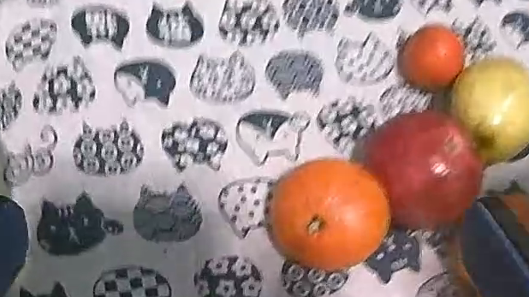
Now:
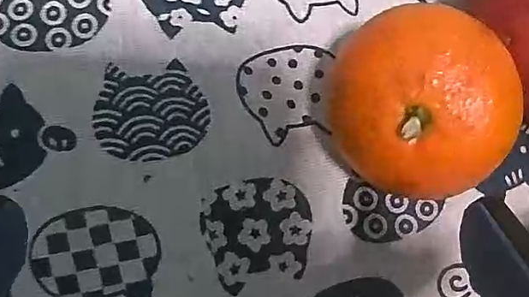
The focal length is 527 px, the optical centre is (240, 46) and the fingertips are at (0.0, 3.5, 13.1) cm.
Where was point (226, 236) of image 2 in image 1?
[209, 289]
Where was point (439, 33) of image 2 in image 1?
[334, 176]
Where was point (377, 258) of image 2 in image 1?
out of view
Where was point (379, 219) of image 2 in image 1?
[304, 285]
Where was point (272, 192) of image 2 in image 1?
[237, 265]
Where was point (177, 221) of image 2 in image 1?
[181, 278]
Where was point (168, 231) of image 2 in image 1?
[175, 283]
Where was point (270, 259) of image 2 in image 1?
out of view
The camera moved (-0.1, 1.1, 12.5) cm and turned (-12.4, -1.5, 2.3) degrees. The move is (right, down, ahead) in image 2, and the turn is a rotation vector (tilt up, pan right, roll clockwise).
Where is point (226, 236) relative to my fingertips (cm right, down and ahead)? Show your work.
In image 1: (209, 289)
Lens distortion: too large to triangulate
Depth ≈ 16.1 cm
Right of the camera ≈ -0.4 cm
Down from the camera ≈ 6.1 cm
From the fingertips = (right, down, depth) − fingertips = (-0.4, 6.1, 16.1) − (0.0, 3.5, 13.1) = (-0.4, 2.6, 3.0) cm
If I closed now, would that point be between the fingertips? no
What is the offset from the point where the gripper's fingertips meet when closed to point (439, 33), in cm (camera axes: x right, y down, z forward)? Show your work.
In image 1: (334, 176)
Lens distortion: small
With the camera's turn undone = (334, 176) rotated by (12.4, 1.5, -2.3) degrees = (348, 56)
Parallax in x = 348 − 439 = -91 px
Pixels from centre = 348 − 240 = 108 px
Depth = (focal length × move right − pixels from centre × move ahead) / parallax = (527 × (-0.1) − 108 × 12.5) / (-91) = (-52.7 − 1350) / (-91) = -1402.7 / (-91) = 15.4 cm
Right of the camera ≈ 6.1 cm
Down from the camera ≈ -0.4 cm
From the fingertips = (right, down, depth) − fingertips = (6.1, -0.4, 15.4) − (0.0, 3.5, 13.1) = (6.1, -3.9, 2.3) cm
If I closed now, would that point be between the fingertips? no
